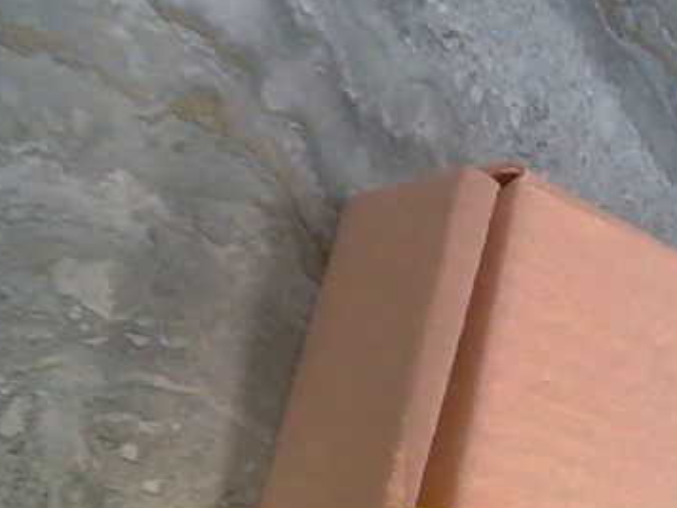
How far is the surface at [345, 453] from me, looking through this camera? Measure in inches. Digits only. 4.3
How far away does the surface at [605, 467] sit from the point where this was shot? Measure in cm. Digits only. 11.8
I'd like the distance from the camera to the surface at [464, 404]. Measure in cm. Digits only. 10.2
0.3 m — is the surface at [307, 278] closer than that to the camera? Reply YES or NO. YES
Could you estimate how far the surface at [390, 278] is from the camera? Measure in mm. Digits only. 114
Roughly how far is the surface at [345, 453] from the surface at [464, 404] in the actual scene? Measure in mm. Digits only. 19
